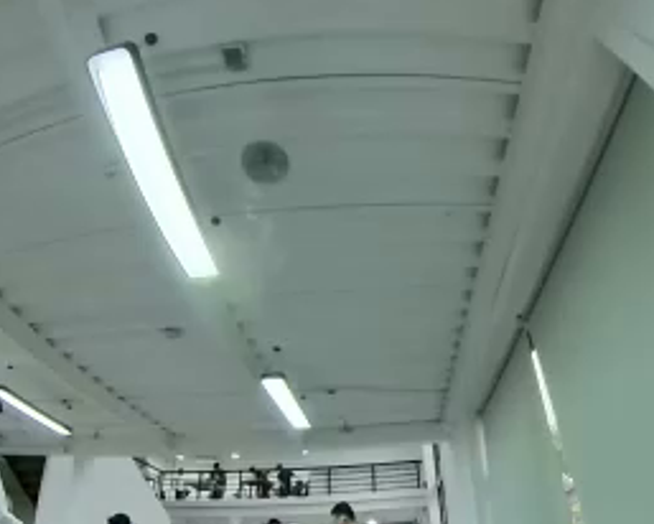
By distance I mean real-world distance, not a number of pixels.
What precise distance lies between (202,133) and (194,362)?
2622 mm

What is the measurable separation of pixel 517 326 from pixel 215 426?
4481 millimetres

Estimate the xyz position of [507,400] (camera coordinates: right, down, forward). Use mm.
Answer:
(1601, 1223, 3036)

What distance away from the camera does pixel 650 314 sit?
4.275 ft

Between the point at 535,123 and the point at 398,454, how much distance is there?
4393 millimetres

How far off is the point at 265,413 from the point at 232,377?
38.59 inches

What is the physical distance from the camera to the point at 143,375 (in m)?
4.428

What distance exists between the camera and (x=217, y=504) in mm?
4970

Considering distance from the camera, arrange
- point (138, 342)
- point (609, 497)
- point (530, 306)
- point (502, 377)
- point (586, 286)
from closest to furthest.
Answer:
point (609, 497)
point (586, 286)
point (530, 306)
point (502, 377)
point (138, 342)

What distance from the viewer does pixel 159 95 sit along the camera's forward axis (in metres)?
2.175

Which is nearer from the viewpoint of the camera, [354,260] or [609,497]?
[609,497]

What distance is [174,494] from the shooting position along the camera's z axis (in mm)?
5246

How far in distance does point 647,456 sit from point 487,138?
6.403 ft

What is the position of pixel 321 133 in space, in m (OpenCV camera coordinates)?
(-0.046, -0.725, 2.291)

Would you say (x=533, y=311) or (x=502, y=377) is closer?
(x=533, y=311)

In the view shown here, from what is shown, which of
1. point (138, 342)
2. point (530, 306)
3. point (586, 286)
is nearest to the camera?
point (586, 286)

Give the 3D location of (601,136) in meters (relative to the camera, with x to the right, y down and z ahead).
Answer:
(1.348, -0.756, 1.705)

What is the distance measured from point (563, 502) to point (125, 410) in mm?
5420

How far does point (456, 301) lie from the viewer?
3202mm

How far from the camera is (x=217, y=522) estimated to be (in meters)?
4.862

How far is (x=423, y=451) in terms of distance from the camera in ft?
14.985

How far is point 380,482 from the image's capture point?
4508 mm

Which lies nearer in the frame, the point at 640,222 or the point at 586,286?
the point at 640,222
